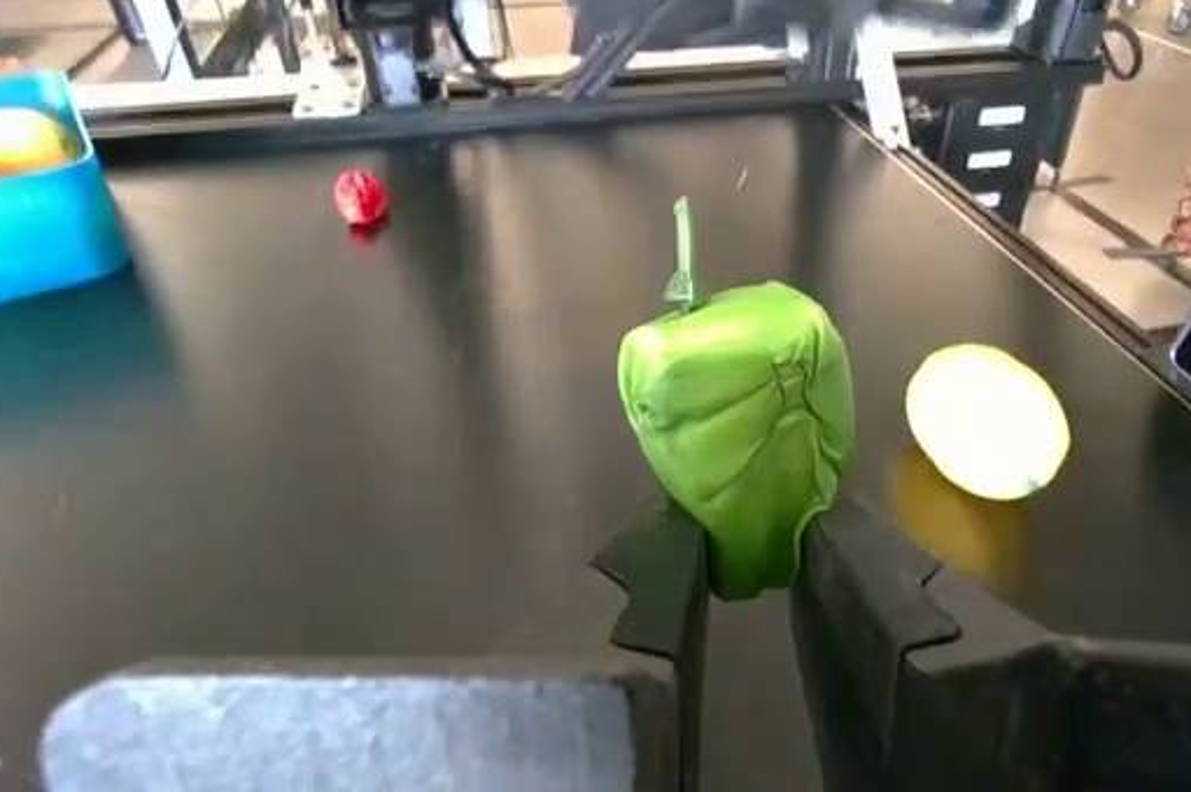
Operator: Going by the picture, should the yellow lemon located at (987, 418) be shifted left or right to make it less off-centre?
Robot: left
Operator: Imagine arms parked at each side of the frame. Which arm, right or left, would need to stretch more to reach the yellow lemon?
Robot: left
